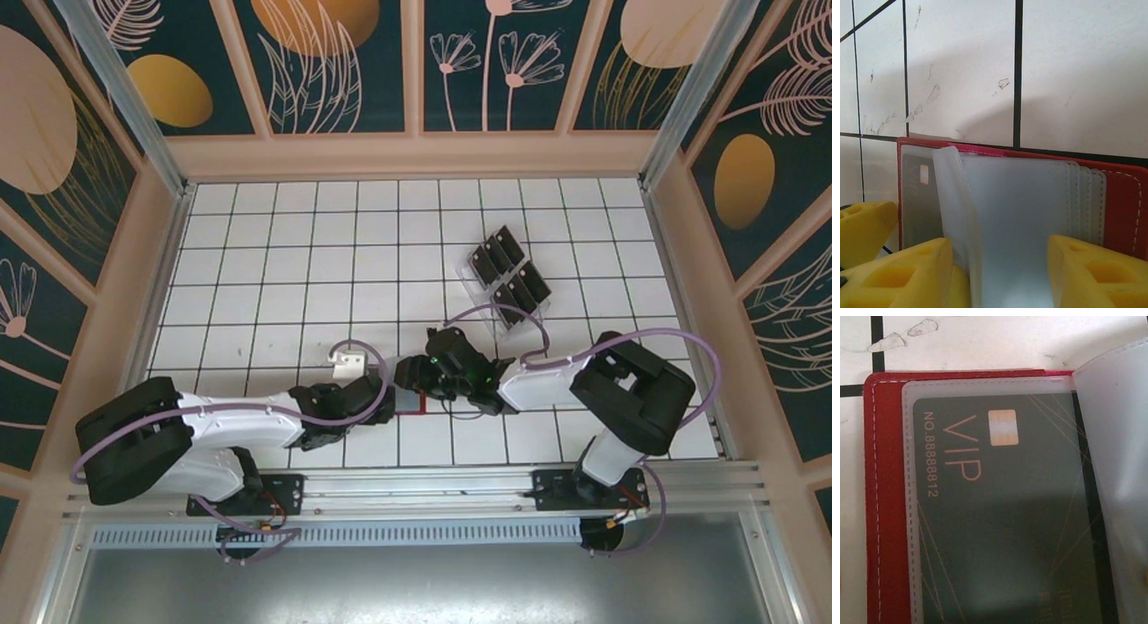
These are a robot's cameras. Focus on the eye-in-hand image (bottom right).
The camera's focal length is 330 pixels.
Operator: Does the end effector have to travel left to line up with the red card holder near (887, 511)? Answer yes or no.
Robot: yes
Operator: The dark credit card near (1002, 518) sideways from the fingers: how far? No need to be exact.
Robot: That's 4 mm right.
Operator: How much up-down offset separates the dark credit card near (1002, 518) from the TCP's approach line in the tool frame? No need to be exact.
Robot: You need 13 mm up.
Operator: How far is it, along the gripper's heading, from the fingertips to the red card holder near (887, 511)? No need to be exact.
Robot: Still 5 mm.
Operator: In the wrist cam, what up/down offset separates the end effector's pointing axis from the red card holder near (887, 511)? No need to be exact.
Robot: You need 15 mm up.
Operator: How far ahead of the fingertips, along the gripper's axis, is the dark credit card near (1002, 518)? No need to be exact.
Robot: Roughly 5 mm ahead of the tips.
